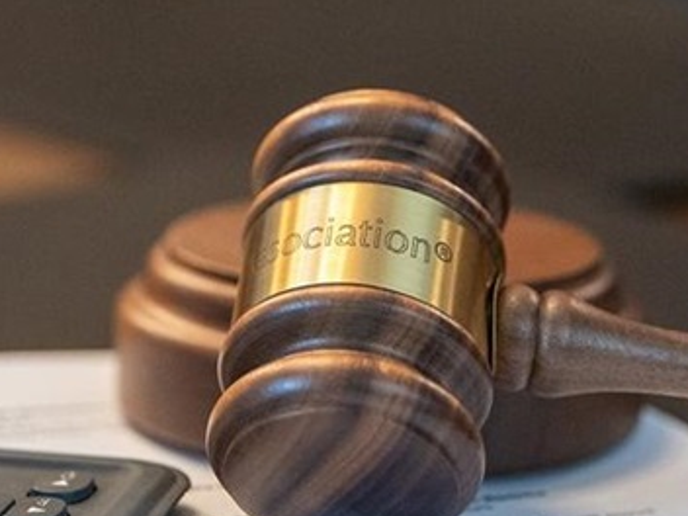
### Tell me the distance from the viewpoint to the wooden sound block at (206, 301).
67.7 centimetres.

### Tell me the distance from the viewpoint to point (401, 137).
62.5 centimetres.

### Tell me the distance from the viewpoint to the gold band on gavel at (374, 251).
60.2 centimetres.

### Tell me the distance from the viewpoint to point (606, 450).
68.2 centimetres.

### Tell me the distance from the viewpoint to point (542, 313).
62.9 centimetres.

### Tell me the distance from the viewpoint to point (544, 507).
65.2 centimetres.

